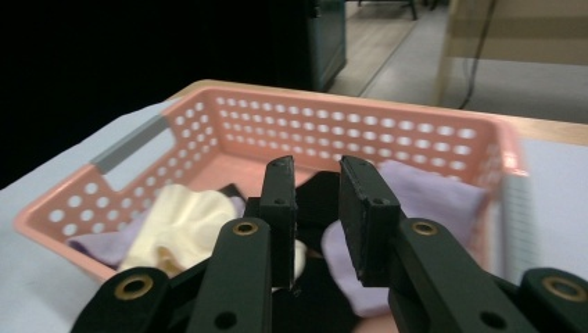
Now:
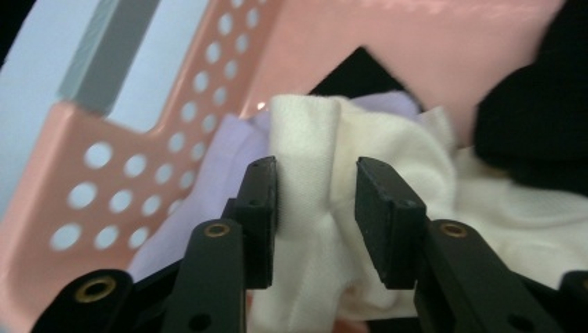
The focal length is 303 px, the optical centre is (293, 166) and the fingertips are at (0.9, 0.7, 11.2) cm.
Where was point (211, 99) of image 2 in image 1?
[152, 191]
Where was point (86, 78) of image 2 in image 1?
[105, 158]
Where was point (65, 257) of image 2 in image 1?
[48, 225]
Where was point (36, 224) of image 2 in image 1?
[51, 202]
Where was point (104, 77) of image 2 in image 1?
[112, 160]
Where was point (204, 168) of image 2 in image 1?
[132, 224]
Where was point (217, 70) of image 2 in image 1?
[160, 179]
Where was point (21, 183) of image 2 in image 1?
[55, 186]
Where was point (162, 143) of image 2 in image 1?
[120, 199]
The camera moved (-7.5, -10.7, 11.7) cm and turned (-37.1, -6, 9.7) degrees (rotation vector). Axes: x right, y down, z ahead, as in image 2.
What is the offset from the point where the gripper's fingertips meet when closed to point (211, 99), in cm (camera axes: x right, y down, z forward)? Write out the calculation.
Match in image 1: (152, 191)
Lens distortion: small
With the camera's turn undone = (152, 191) rotated by (37.1, 6, -9.7) degrees = (161, 5)
Parallax in y = 5 - 99 = -94 px
Pixels from centre = 5 - 166 = -161 px
Depth = (focal length * move down - pixels from centre * move ahead) / parallax = (303 * (-10.7) - (-161) * 11.7) / (-94) = (-3242.1 - (-1883.7)) / (-94) = -1358.4 / (-94) = 14.5 cm
Right of the camera = (x - centre x) * depth / focal length = (211 - 293) * 14.5 / 303 = -3.9 cm
Down from the camera = (y - centre y) * depth / focal length = (99 - 166) * 14.5 / 303 = -3.2 cm
Offset = (right, down, depth) - fingertips = (-3.9, -3.2, 14.5) - (0.9, 0.7, 11.2) = (-4.8, -3.9, 3.3) cm
Would the fingertips close on that exact spot? no
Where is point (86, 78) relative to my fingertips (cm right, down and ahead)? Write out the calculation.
Match in image 1: (105, 158)
Lens distortion: small
With the camera's turn undone = (105, 158) rotated by (37.1, 6, -9.7) degrees = (95, -26)
Parallax in y = -26 - 78 = -104 px
Pixels from centre = -26 - 166 = -192 px
Depth = (focal length * move down - pixels from centre * move ahead) / parallax = (303 * (-10.7) - (-192) * 11.7) / (-104) = (-3242.1 - (-2246.4)) / (-104) = -995.7 / (-104) = 9.6 cm
Right of the camera = (x - centre x) * depth / focal length = (86 - 293) * 9.6 / 303 = -6.6 cm
Down from the camera = (y - centre y) * depth / focal length = (78 - 166) * 9.6 / 303 = -2.8 cm
Offset = (right, down, depth) - fingertips = (-6.6, -2.8, 9.6) - (0.9, 0.7, 11.2) = (-7.5, -3.5, -1.6) cm
Would the fingertips close on that exact spot? no
